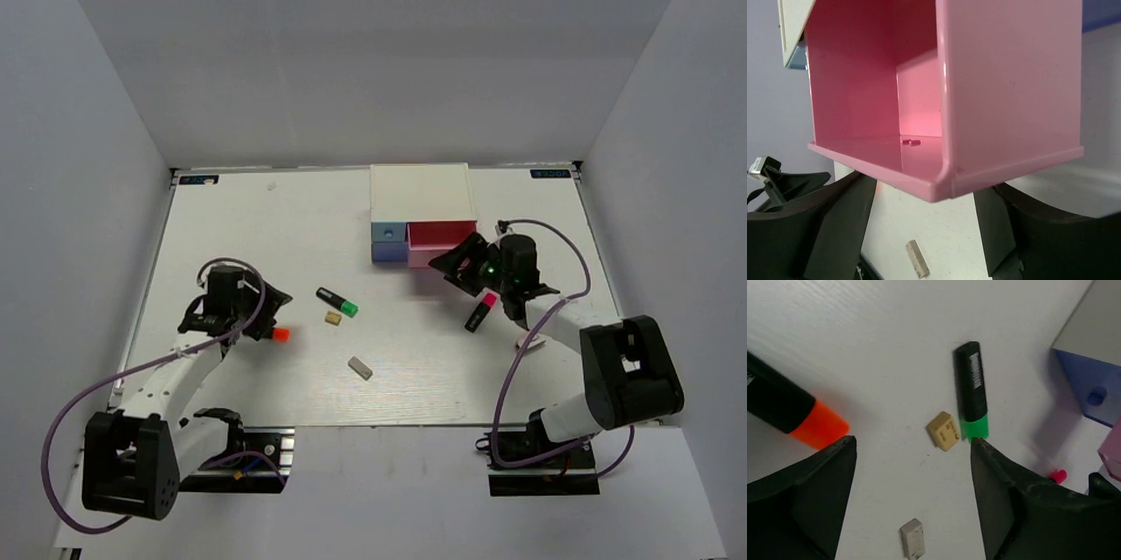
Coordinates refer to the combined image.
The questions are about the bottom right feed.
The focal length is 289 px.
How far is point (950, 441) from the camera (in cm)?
27.0
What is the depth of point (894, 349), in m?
0.21
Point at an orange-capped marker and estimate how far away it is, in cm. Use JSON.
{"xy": [767, 398], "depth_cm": 15.1}
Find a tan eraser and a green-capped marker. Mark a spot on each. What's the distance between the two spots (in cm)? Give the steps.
Tan eraser: pixel (944, 430), depth ≈ 25.7 cm
Green-capped marker: pixel (971, 389), depth ≈ 25.7 cm
Offset across the image ≈ 4.4 cm
Depth offset = 25.7 - 25.7 = 0.0 cm
Total distance = √(offset across the image² + depth offset²) = √(4.4² + 0.0²) = 4.4 cm
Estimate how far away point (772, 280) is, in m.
0.14
